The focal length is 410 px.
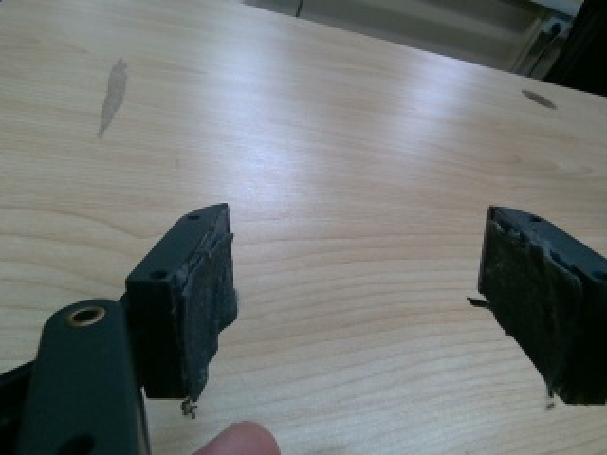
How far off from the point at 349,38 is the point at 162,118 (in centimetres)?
30.0

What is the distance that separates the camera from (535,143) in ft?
1.247

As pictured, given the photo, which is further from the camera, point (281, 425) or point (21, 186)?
point (21, 186)

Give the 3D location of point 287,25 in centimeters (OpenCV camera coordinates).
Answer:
(-1.6, -20.6, 41.8)

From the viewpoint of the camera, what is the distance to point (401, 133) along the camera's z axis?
1.000 feet

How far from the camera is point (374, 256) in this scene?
0.625 ft

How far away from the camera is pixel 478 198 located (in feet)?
0.866

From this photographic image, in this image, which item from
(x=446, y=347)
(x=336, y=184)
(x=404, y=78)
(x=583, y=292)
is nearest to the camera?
(x=583, y=292)

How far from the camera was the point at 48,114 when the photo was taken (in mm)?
202

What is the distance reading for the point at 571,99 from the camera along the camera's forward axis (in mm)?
576

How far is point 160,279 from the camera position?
0.069m

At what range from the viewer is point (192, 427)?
11.5 cm

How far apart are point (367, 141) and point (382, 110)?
62 mm

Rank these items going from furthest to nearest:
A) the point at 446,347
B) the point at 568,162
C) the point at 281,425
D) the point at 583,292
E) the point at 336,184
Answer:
the point at 568,162 → the point at 336,184 → the point at 446,347 → the point at 281,425 → the point at 583,292

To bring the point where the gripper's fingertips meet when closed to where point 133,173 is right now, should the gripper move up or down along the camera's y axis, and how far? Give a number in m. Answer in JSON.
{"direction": "up", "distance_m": 0.026}

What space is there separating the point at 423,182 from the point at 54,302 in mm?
207

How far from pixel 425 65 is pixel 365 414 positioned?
1.431 ft

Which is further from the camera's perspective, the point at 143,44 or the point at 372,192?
the point at 143,44

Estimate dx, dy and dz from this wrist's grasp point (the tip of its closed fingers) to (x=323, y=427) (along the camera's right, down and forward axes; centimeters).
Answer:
(-0.7, 5.9, 1.4)

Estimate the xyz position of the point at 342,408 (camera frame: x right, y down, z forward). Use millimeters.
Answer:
(13, 58, 131)

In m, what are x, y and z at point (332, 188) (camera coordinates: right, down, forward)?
(0.016, -0.021, 0.224)

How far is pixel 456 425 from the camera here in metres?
0.138

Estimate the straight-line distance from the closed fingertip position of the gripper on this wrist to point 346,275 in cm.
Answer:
6.8

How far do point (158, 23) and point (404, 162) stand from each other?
0.218 m

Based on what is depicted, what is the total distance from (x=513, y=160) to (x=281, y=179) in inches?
8.59

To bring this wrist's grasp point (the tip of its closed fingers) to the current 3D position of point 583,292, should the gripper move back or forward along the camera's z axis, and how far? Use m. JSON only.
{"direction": "back", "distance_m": 0.041}

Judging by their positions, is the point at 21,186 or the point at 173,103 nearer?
the point at 21,186
